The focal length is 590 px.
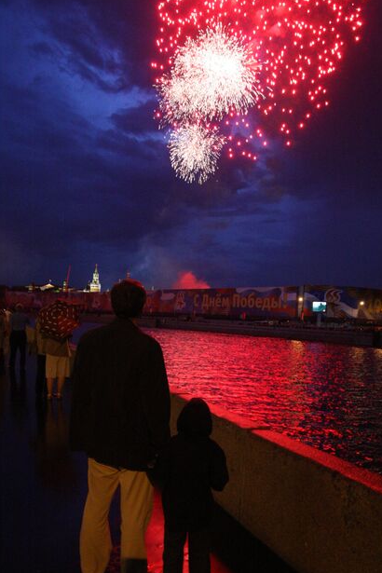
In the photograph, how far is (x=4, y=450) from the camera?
7067 millimetres

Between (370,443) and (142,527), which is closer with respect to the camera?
(142,527)

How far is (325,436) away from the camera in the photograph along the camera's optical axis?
30.5ft

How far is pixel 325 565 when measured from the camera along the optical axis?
3703 mm

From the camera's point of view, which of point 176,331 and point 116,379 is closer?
point 116,379

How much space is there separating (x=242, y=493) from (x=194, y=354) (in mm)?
19567

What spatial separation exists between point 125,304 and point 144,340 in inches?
10.0

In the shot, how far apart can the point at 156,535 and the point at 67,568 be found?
938 mm

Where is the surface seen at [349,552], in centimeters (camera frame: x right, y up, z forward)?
(96, -161, 348)

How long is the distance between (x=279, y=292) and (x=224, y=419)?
51.6m

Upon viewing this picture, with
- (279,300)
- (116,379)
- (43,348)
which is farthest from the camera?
(279,300)

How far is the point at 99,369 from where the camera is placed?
346 cm

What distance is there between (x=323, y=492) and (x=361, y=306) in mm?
53874

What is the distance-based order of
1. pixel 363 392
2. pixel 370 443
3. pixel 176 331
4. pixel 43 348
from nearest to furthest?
1. pixel 370 443
2. pixel 43 348
3. pixel 363 392
4. pixel 176 331

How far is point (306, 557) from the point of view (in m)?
3.91

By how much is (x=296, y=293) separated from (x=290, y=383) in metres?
40.0

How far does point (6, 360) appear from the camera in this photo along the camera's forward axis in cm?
1812

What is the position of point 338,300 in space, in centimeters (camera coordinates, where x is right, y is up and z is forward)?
(1386, -136, 5484)

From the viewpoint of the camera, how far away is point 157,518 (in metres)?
5.10

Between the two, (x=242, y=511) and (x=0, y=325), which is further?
(x=0, y=325)

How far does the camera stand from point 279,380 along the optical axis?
16593mm

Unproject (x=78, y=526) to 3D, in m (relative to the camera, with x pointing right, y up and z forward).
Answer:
(-0.91, -1.96, 4.73)

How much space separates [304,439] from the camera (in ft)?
29.4
